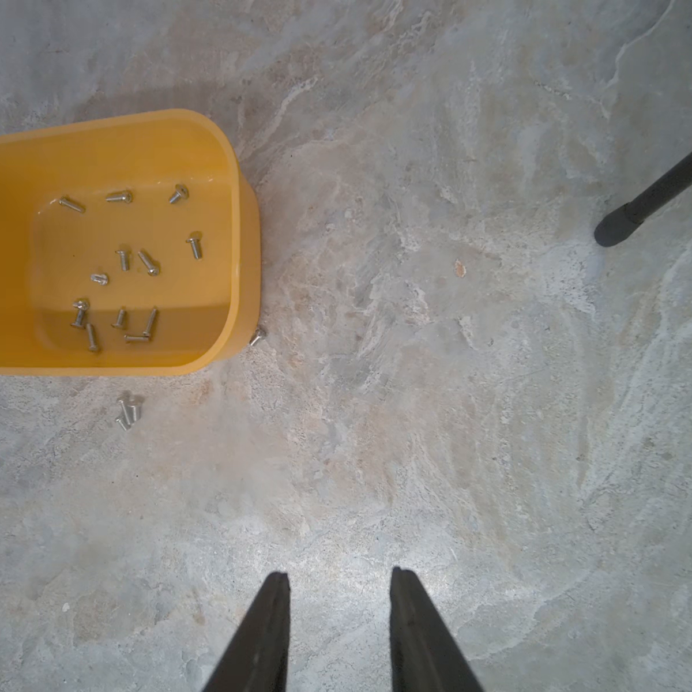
What's the planar correction from the current tool axis to the yellow plastic tub located at x=27, y=251? (in centimeters)
Answer: left: 29.0, up: 1.7
